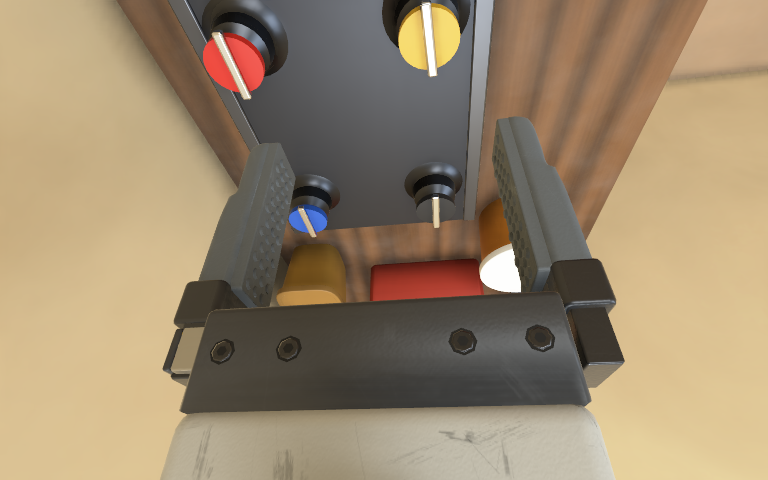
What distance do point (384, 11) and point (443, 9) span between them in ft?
0.187

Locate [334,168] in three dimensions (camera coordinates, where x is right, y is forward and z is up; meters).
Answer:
(-0.053, 0.406, 0.077)

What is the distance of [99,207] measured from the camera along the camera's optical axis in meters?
0.280

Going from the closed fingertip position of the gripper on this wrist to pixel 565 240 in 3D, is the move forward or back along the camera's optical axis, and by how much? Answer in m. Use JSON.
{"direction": "back", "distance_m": 0.041}

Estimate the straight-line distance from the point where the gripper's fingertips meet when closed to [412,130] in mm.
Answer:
251

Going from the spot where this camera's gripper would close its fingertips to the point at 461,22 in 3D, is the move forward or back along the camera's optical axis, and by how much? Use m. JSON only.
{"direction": "forward", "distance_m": 0.154}

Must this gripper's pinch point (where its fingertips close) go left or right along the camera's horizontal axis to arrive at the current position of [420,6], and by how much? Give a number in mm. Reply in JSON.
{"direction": "right", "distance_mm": 21}

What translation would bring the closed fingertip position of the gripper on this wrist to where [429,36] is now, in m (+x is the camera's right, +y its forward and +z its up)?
(0.029, 0.123, 0.104)

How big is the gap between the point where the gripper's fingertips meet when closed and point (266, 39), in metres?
0.211

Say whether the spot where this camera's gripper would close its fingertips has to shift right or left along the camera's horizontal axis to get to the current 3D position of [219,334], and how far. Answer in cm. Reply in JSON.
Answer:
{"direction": "left", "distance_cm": 3.3}

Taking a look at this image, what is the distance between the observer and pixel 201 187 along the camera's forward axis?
1.346 feet

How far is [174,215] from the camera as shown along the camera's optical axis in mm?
363

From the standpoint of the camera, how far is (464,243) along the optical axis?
58.6 cm

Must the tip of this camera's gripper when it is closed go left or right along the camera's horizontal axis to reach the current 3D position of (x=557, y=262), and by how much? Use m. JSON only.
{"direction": "right", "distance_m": 0.036}

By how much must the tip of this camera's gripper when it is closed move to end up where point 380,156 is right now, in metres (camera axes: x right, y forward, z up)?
(-0.005, 0.265, 0.056)

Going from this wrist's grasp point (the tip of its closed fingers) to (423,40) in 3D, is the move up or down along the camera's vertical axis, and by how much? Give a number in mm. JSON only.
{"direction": "up", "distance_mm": 105}

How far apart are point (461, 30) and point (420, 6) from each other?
0.065m

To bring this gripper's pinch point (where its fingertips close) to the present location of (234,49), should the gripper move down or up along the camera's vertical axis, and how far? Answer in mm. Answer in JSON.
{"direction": "up", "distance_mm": 102}

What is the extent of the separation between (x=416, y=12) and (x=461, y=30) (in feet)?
0.202

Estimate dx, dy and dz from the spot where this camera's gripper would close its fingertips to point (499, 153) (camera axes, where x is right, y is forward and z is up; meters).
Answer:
(0.033, -0.013, -0.004)
